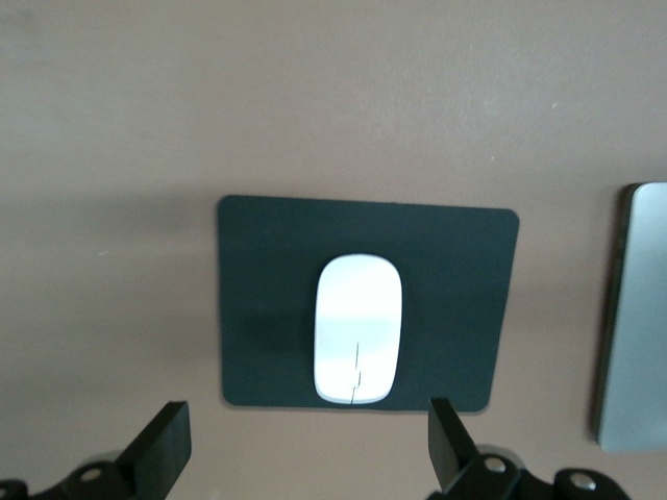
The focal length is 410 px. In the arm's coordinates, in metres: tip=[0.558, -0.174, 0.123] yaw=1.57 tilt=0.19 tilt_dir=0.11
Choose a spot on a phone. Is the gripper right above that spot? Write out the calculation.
Phone: pixel (631, 408)
Where the gripper would land: (318, 296)
Gap right in the picture ≈ 0.248 m
Gap up in the picture ≈ -0.106 m
Picture right, in the arm's axes = (cos(yaw), sin(yaw)) = (cos(1.57), sin(1.57)) = (0.001, 1.000)
Picture up, in the arm's axes = (-sin(yaw), cos(yaw)) = (-1.000, 0.001)
Move = gap right × picture right + gap up × picture up = 0.248 × (0.001, 1.000) + (-0.106) × (-1.000, 0.001) = (0.106, 0.248) m
New position = tip + move = (0.558, -0.174) + (0.106, 0.248) = (0.664, 0.074) m
Distance to move = √(0.106² + 0.248²) = 0.270 m
Lined up (within 0.02 m)? 0.270 ≥ 0.02, so no
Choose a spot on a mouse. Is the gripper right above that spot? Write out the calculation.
Mouse: pixel (360, 291)
Where the gripper would land: (318, 296)
Gap right in the picture ≈ 0.029 m
Gap up in the picture ≈ 0.003 m
Picture right, in the arm's axes = (cos(yaw), sin(yaw)) = (cos(1.57), sin(1.57)) = (0.001, 1.000)
Picture up, in the arm's axes = (-sin(yaw), cos(yaw)) = (-1.000, 0.001)
Move = gap right × picture right + gap up × picture up = 0.029 × (0.001, 1.000) + 0.003 × (-1.000, 0.001) = (-0.003, 0.029) m
New position = tip + move = (0.558, -0.174) + (-0.003, 0.029) = (0.555, -0.145) m
Distance to move = √((-0.003)² + 0.029²) = 0.029 m
Lined up (within 0.02 m)? 0.029 ≥ 0.02, so no
